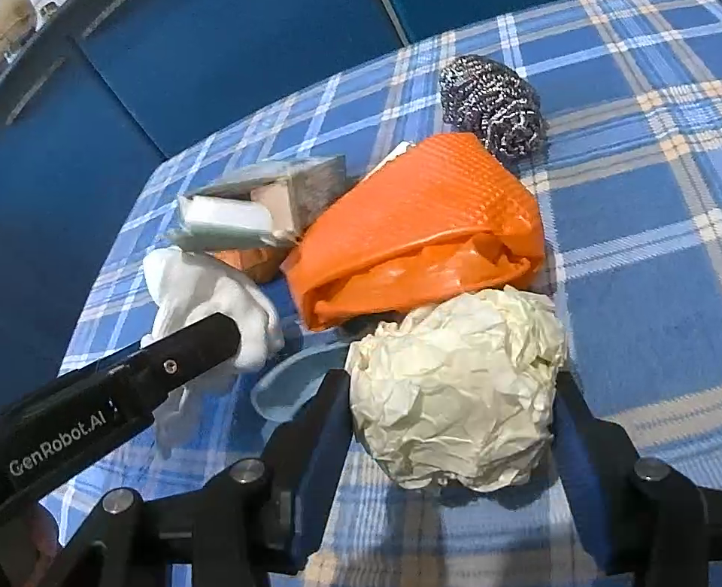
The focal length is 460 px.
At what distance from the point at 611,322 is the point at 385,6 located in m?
0.539

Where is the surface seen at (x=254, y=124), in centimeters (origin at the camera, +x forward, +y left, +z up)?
(39.7, 10.2, 15.1)

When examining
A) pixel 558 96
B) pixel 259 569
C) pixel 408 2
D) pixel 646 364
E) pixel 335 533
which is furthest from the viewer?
pixel 408 2

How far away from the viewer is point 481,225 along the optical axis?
0.130 meters

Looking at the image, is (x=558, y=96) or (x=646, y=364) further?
(x=558, y=96)

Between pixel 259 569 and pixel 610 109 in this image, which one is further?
pixel 610 109

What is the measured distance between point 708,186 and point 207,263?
8.28 inches

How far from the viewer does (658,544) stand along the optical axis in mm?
51

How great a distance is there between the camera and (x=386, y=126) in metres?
0.280

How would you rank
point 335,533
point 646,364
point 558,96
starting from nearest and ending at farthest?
point 646,364, point 335,533, point 558,96

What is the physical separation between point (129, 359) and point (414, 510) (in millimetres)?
104

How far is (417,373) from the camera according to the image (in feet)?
0.327

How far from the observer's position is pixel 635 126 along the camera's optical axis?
178 mm

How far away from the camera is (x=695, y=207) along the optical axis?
0.461 ft

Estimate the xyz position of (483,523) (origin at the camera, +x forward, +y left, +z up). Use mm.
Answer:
(126, -34, -71)

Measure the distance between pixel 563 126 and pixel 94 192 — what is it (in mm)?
681

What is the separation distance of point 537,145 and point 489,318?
0.397ft

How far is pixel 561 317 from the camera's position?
0.488 feet

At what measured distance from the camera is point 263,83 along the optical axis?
0.570m

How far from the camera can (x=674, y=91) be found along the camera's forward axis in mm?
176

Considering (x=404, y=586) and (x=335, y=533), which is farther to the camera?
(x=335, y=533)

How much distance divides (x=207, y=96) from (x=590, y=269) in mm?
571

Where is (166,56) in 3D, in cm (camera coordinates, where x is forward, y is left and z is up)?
(51.4, 27.1, 29.8)
